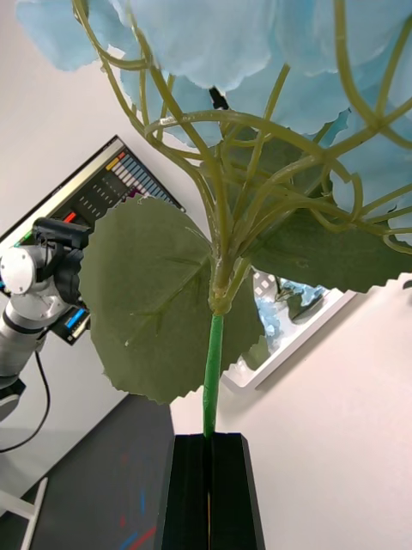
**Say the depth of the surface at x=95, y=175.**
1.938 meters.

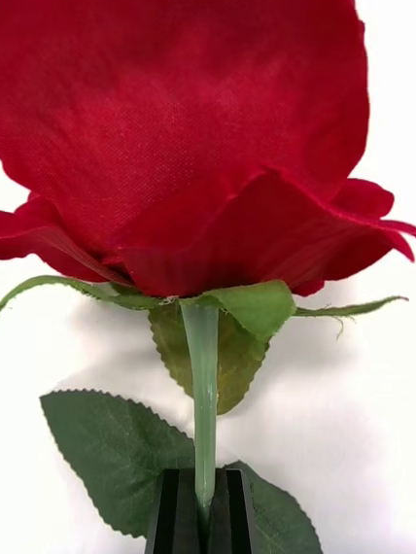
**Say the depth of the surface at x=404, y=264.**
0.143 meters.

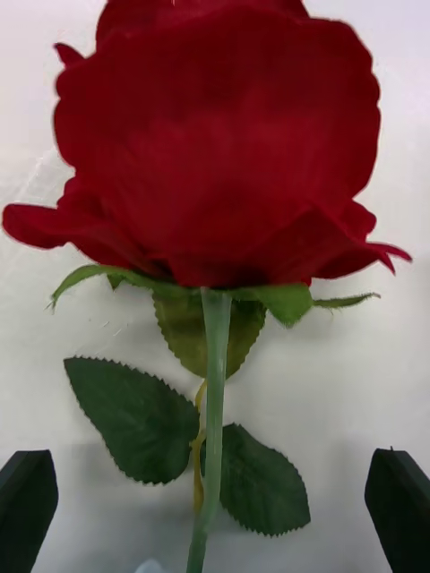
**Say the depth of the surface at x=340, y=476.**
0.148 meters.

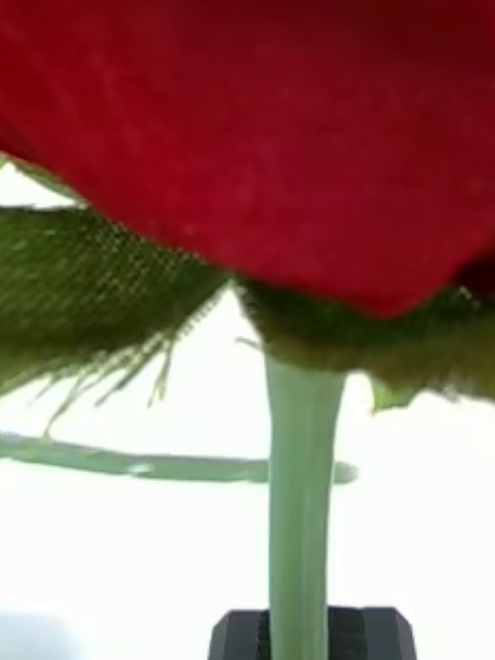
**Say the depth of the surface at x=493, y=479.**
0.237 meters.

